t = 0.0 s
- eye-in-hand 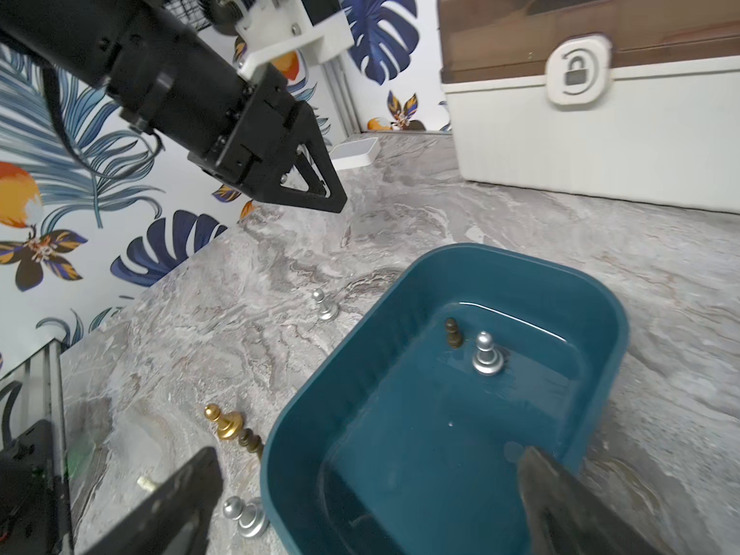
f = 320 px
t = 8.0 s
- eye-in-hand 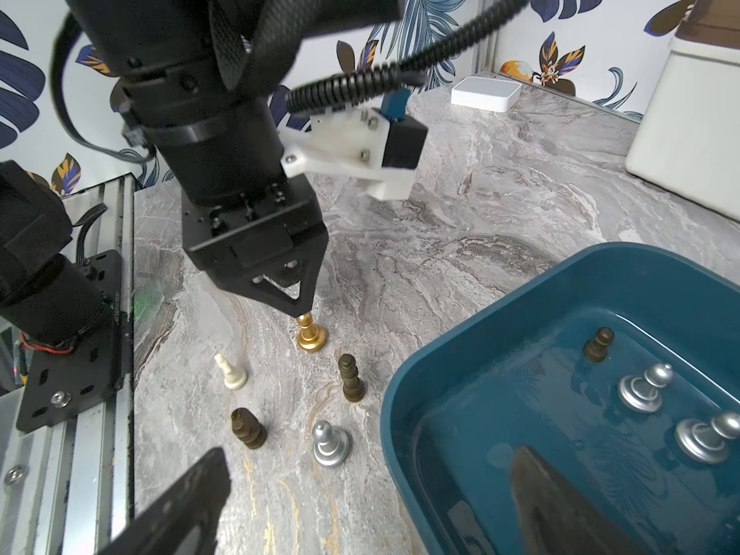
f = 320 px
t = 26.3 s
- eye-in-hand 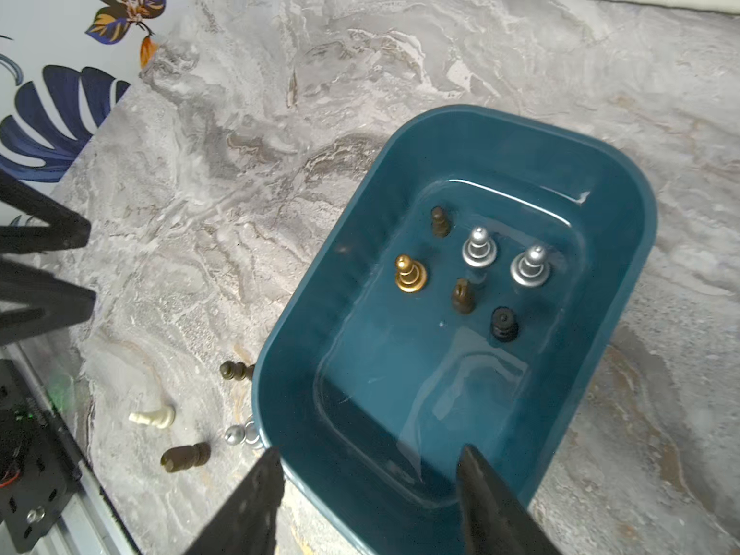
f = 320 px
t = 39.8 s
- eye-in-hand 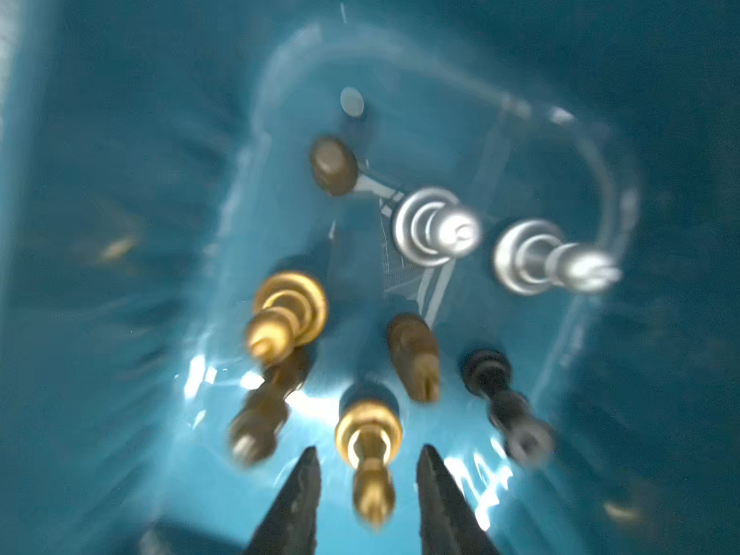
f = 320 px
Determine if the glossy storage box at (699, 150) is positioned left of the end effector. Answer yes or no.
no
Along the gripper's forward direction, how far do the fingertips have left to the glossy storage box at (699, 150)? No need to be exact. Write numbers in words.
four centimetres
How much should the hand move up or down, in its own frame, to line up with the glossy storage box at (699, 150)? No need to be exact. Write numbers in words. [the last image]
up by eight centimetres
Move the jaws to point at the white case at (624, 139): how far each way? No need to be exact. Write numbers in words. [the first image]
right by twenty-four centimetres, up by six centimetres
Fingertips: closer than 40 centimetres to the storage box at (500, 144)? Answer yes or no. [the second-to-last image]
yes
